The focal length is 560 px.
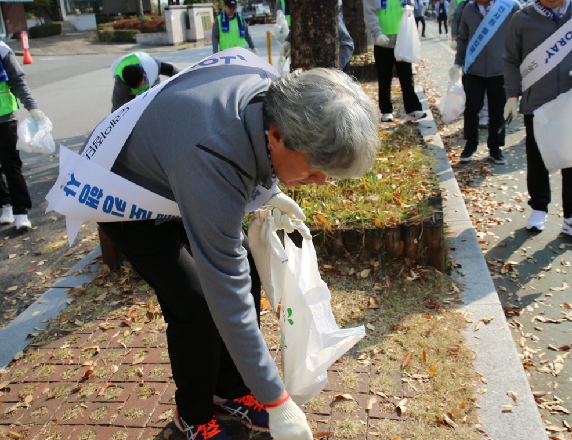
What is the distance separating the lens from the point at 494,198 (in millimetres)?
5315

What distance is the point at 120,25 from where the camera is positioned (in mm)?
31536

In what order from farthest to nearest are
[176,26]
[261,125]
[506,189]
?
[176,26] → [506,189] → [261,125]

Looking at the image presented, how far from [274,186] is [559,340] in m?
2.08

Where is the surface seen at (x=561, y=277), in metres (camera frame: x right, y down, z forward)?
(1.88, 0.39, 3.90)

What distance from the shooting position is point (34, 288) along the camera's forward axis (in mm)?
4306

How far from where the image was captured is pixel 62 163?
2240mm

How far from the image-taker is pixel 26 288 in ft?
14.1

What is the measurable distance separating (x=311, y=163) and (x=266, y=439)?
1427mm

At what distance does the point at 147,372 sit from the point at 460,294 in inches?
76.6

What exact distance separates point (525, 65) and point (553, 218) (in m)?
1.33

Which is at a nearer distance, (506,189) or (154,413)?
(154,413)

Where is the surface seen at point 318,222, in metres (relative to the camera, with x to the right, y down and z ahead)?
(0.23, 0.01, 4.00)

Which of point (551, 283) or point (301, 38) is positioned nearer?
point (551, 283)

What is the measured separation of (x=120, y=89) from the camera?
4.70m

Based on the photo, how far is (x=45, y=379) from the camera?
121 inches

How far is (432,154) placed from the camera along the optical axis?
18.5 ft

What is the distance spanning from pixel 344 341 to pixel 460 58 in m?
4.78

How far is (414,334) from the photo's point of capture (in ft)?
10.4

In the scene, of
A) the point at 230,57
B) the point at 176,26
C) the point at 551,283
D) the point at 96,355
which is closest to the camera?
the point at 230,57

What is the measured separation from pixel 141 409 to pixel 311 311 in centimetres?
107

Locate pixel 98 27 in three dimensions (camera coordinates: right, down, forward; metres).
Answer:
(-11.08, -11.39, 32.57)

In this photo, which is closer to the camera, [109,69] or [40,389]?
[40,389]
